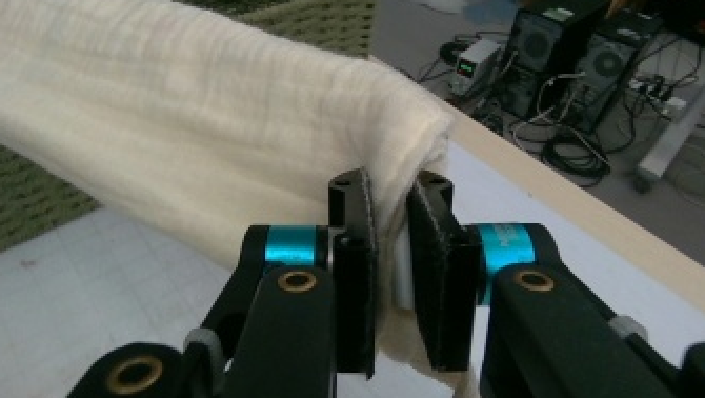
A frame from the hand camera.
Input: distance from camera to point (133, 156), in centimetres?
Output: 14.1cm
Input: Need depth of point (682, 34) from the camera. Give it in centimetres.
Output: 230.9cm
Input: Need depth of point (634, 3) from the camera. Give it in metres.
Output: 2.156m
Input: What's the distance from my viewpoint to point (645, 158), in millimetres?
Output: 1477mm
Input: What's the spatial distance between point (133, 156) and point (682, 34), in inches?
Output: 113.5in
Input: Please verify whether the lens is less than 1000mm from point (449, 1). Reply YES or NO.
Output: NO
